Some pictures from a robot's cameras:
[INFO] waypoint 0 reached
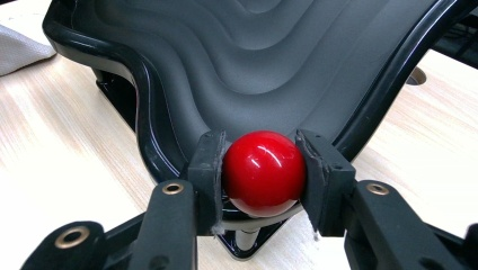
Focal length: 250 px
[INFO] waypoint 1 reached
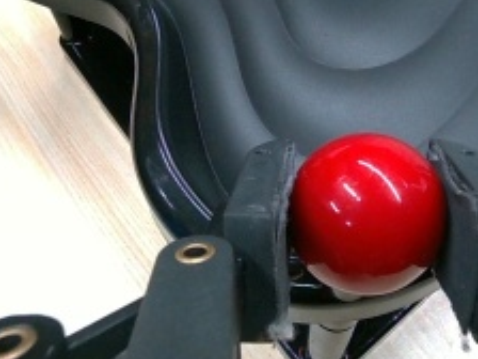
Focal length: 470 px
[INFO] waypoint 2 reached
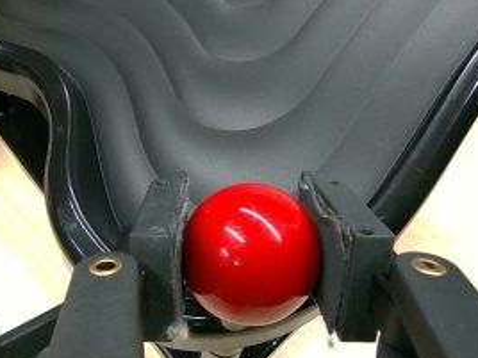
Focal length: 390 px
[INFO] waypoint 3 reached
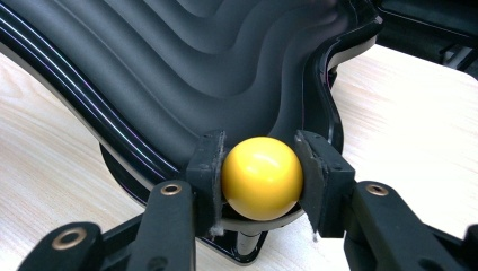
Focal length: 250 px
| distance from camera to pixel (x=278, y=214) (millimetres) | 90 |
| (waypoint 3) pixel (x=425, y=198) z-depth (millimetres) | 241 |
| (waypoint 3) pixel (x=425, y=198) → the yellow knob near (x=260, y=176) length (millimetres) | 241 |
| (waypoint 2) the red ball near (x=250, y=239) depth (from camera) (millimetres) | 77 |
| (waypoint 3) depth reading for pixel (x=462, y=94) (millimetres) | 336 |
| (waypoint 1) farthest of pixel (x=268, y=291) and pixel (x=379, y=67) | pixel (x=379, y=67) |
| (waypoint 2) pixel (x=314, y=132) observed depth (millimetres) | 125 |
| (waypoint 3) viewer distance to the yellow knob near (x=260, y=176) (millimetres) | 85 |
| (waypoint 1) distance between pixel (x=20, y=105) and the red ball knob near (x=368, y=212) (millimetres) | 279 |
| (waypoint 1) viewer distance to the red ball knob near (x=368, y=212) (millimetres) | 81 |
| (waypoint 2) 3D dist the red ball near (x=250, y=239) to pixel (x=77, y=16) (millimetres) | 167 |
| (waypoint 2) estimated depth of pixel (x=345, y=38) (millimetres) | 138 |
